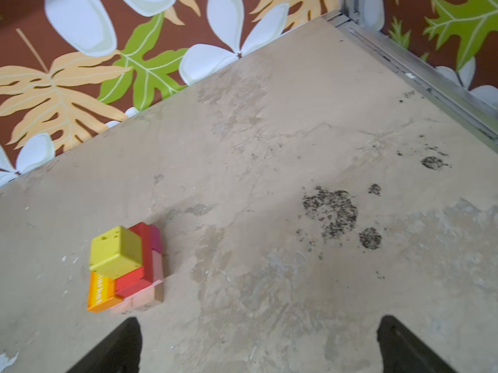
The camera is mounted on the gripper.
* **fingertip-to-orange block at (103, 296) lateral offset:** Left 13.6 cm
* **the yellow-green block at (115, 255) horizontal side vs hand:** Left
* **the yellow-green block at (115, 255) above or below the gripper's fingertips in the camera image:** Above
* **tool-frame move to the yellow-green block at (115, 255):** Left 11.4 cm, down 5.2 cm and forward 10.1 cm
